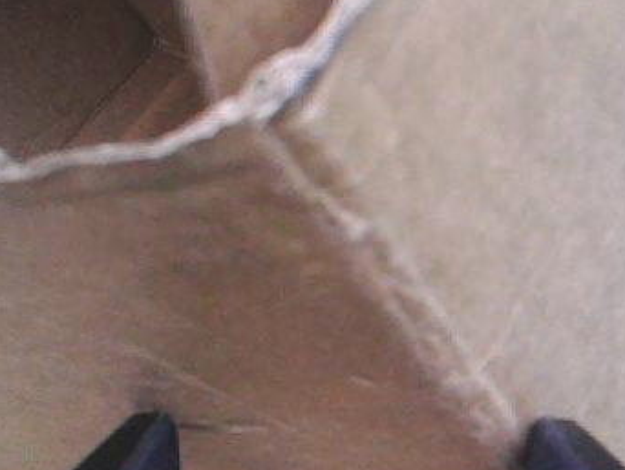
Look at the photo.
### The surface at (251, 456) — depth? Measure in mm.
The camera is 128 millimetres from the surface at (251, 456).

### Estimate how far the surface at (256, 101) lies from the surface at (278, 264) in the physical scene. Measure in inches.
Somewhere around 0.7 inches.

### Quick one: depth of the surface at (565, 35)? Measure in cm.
It's about 9.8 centimetres away.

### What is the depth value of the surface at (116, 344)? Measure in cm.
10.7 centimetres or so.

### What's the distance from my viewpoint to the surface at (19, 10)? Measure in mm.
Looks like 343 millimetres.

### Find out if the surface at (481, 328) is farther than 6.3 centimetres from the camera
yes

